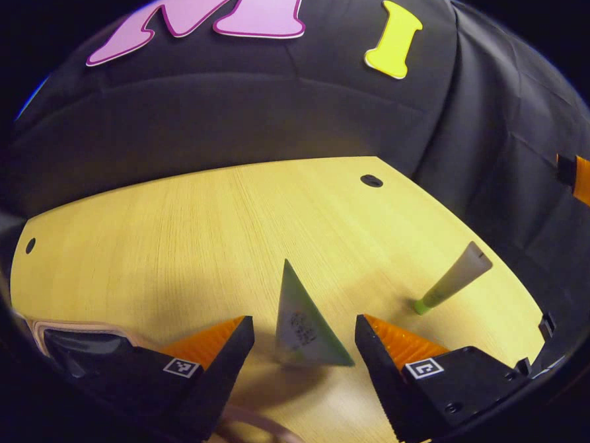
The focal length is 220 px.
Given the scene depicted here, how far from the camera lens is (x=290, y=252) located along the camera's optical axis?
0.286 m

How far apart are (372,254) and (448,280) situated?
0.136 m

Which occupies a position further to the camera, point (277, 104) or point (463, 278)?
point (277, 104)

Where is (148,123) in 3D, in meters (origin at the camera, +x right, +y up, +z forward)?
(-0.246, 0.185, 0.253)

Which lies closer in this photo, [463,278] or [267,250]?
[463,278]

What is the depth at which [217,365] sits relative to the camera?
0.075 meters

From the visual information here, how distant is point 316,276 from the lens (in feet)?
0.857

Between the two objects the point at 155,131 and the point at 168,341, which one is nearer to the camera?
the point at 168,341

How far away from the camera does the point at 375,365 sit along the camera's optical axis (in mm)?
82

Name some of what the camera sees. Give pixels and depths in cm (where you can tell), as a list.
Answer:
- standing tube (458, 275): 16.3 cm
- tabletop (181, 234)

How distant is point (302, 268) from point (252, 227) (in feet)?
0.346

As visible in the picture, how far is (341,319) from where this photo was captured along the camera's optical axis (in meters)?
0.212

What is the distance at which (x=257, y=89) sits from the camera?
28.7 centimetres

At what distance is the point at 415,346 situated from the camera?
0.083 m

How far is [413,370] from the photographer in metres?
0.057

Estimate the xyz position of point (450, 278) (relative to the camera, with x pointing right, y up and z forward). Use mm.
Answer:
(166, -70, 174)

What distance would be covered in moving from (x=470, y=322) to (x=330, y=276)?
0.797 feet

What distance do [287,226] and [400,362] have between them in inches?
10.66
